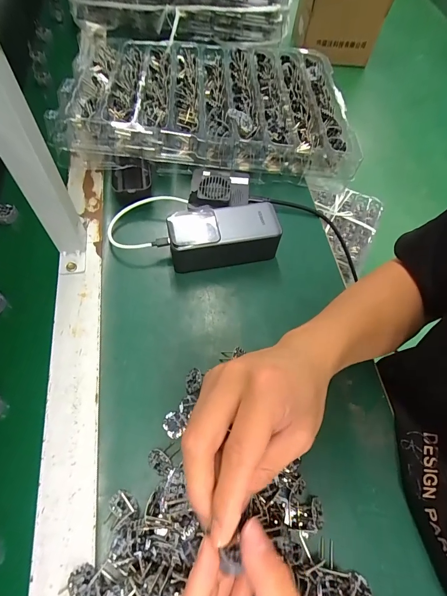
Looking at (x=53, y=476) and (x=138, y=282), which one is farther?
(x=138, y=282)

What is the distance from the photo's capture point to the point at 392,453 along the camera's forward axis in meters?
0.325

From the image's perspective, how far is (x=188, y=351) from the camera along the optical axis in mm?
362

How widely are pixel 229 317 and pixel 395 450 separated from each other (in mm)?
215

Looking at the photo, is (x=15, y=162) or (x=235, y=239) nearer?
(x=15, y=162)

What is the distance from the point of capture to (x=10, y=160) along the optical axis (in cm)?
28.1

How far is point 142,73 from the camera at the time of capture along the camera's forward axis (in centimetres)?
48.8

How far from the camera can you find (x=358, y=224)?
1.023 m

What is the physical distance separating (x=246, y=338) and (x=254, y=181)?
0.752ft

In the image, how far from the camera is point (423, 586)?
0.913ft

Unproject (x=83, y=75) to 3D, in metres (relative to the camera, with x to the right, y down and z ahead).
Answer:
(-0.193, -0.307, 0.453)

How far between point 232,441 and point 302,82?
1.839 feet

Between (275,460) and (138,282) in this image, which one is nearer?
(275,460)

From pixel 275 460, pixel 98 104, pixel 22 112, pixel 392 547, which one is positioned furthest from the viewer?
pixel 98 104

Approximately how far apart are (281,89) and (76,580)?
64.2cm

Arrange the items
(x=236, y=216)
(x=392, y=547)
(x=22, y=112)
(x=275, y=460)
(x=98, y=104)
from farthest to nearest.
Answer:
(x=98, y=104)
(x=236, y=216)
(x=392, y=547)
(x=22, y=112)
(x=275, y=460)

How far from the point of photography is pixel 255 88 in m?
0.496

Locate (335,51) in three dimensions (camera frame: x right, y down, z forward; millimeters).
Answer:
(653, -1433, 1913)

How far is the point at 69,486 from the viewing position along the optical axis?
0.292 m

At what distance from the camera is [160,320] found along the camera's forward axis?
38.0cm

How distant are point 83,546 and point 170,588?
0.086m

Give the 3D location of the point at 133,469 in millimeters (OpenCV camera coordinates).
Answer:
(-82, 158, 301)

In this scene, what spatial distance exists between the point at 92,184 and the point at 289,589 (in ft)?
1.547
